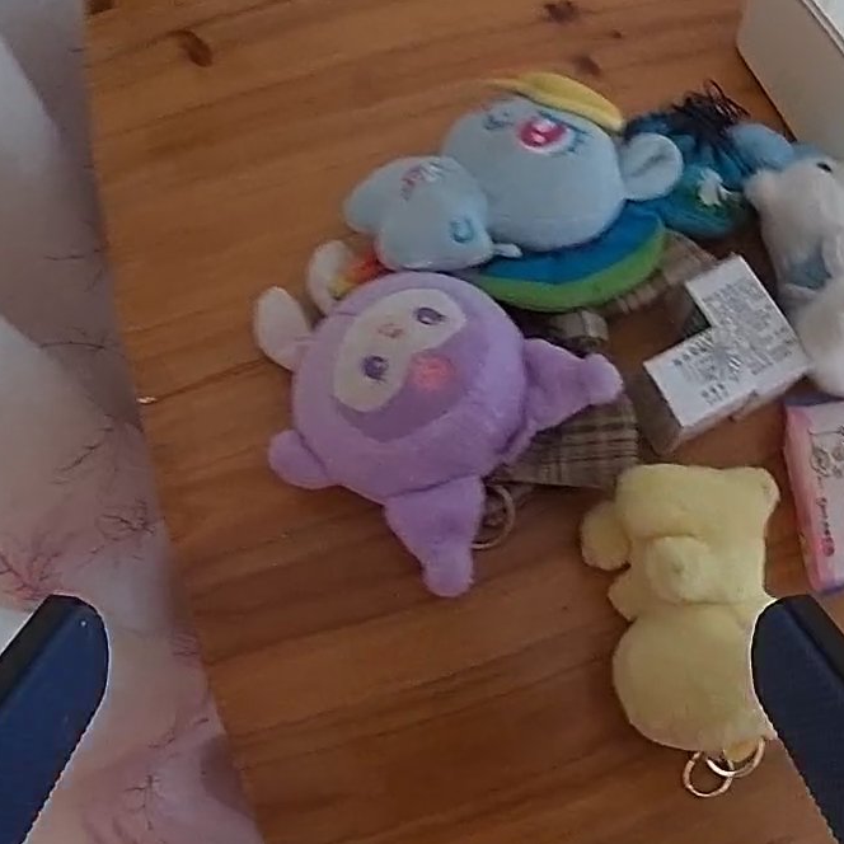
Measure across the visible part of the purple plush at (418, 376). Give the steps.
Actual size ≈ 8.9 cm
Endpoints: (337, 485), (481, 292)
Size in pixels = √((481 − 337)² + (485 − 292)²) = 241 px
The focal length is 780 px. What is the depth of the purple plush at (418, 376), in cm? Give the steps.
Depth = focal length × actual size ÷ size in pixels = 780 × 8.9 ÷ 241 = 28.8 cm
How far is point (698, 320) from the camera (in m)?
0.321
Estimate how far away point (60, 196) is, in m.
0.430
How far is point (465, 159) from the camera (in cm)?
30.9
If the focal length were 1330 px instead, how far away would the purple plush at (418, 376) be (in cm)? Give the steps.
Depth = focal length × actual size ÷ size in pixels = 1330 × 8.9 ÷ 241 = 49.1 cm
